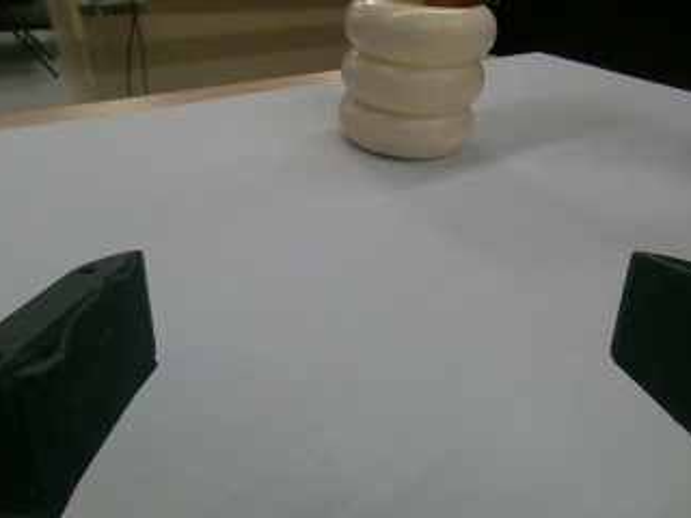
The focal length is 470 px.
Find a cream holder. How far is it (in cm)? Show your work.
Position in the image: (413, 74)
Opposite edges: (343, 75), (481, 84)
Size in the image = sqrt((481 - 343)^2 + (84 - 75)^2) = 138 px
Physical size ≈ 9.5 cm
Depth = focal length * physical size / size in the image = 470 * 9.5 / 138 = 32.4 cm
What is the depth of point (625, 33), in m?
0.749
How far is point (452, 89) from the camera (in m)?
0.311
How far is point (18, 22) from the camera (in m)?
2.916
